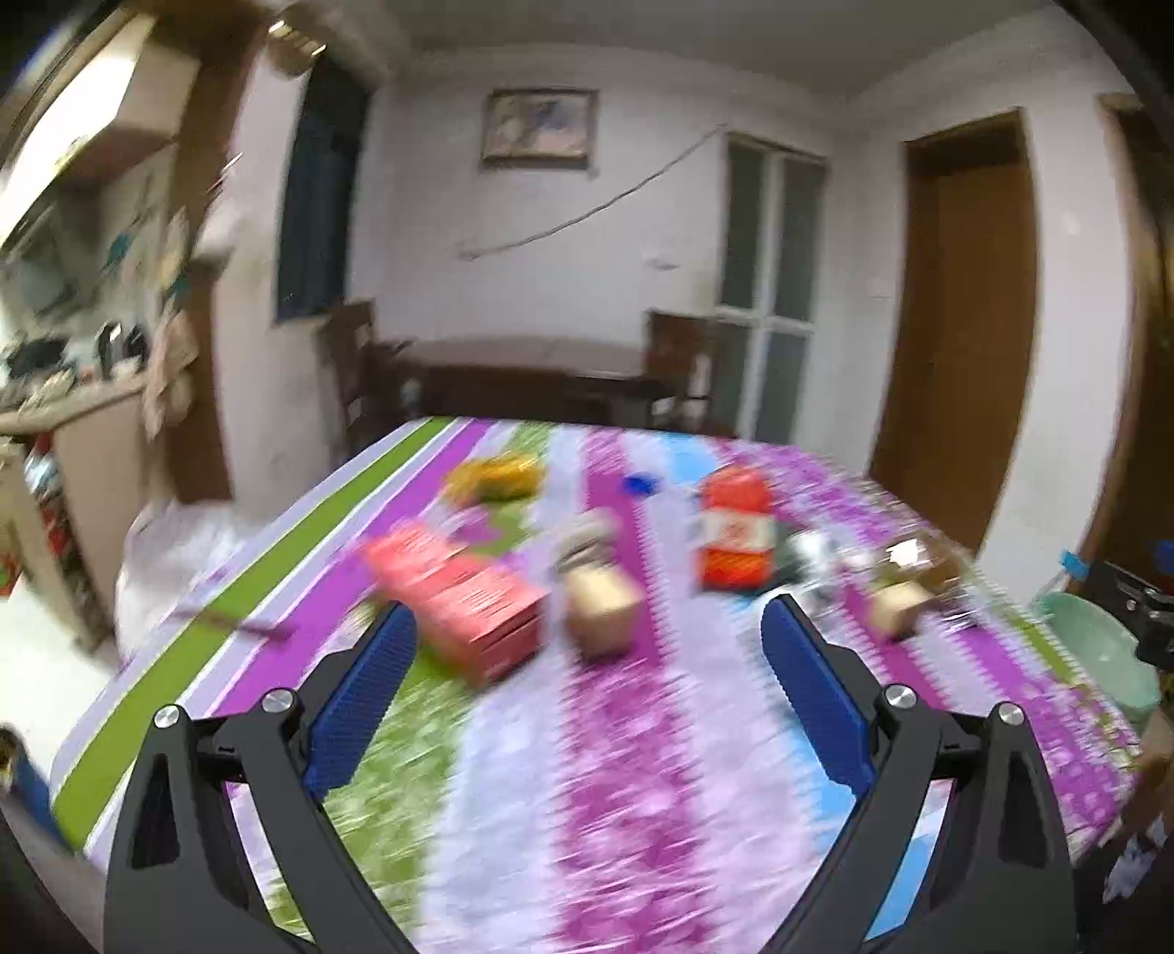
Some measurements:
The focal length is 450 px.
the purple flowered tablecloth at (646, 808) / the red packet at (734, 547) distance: 8.5in
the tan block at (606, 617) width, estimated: 1.7in
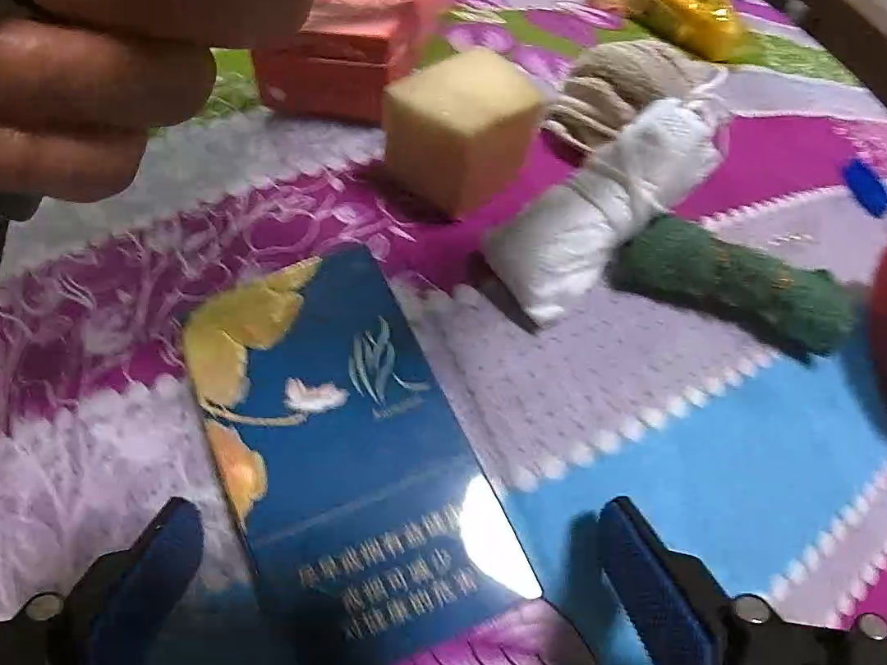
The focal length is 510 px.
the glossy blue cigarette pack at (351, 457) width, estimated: 2.8in
